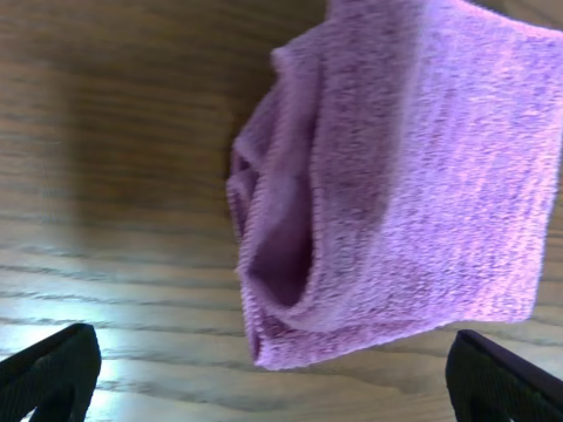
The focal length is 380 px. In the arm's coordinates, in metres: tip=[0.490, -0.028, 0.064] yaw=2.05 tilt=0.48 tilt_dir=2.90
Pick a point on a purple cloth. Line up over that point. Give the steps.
Purple cloth: at (448, 216)
Going straight down, the gripper lands at: (213, 274)
Gap right in the image ≈ 0.092 m
Gap up in the image ≈ 0.027 m
Image right, in the arm's axes = (cos(yaw), sin(yaw)) = (cos(2.05), sin(2.05)) = (-0.461, 0.887)
Image up, in the arm's axes = (-sin(yaw), cos(yaw)) = (-0.887, -0.461)
Move = gap right × image right + gap up × image up = 0.092 × (-0.461, 0.887) + 0.027 × (-0.887, -0.461) = (-0.066, 0.069) m
Goal = tip + move = (0.490, -0.028) + (-0.066, 0.069) = (0.424, 0.041) m
Length of the move = √((-0.066)² + 0.069²) = 0.095 m
Already lined up (within 0.02 m)? 0.095 ≥ 0.02, so no
